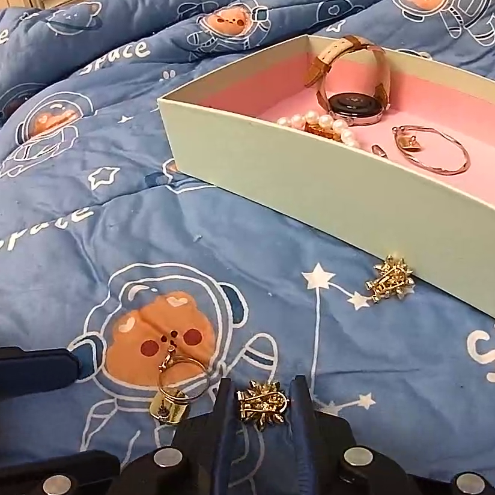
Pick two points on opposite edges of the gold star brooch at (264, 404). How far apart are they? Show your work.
Real size ≈ 1.5 cm
Opposite edges: (261, 382), (267, 426)
Size in the image = √((267 - 261)² + (426 - 382)²) = 44 px
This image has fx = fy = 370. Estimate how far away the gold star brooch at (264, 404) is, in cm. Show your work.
Depth = focal length × real size / size in the image = 370 × 1.5 / 44 = 12.6 cm
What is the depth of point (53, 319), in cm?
14.7
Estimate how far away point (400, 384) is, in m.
0.122
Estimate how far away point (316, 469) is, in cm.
7.8
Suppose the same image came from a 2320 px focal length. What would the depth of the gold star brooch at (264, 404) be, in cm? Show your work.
Depth = focal length × real size / size in the image = 2320 × 1.5 / 44 = 79.1 cm
